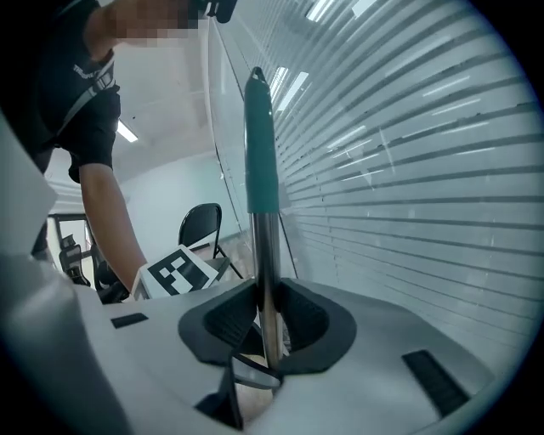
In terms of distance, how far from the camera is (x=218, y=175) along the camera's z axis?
343.3cm

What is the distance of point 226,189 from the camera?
352.1 cm

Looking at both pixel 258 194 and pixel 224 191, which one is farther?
pixel 224 191

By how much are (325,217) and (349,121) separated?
0.619 feet

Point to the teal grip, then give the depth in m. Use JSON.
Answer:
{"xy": [259, 162], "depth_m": 0.084}

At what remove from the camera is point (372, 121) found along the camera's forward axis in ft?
0.368

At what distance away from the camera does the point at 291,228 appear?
16.48 inches

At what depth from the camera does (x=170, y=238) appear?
297.0 cm

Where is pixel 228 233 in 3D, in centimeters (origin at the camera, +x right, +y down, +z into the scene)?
(-124.5, 51.0, 356.6)

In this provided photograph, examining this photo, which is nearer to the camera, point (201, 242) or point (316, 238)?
point (316, 238)

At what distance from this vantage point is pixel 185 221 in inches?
20.20

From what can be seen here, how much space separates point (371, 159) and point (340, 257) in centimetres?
20.7

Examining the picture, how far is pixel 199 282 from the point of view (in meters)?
0.125

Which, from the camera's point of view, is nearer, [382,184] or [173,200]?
[382,184]

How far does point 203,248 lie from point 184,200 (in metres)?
1.421

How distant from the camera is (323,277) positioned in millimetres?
349

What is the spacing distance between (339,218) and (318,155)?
0.416 feet

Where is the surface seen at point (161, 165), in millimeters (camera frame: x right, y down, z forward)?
(-3131, -1427, 2839)
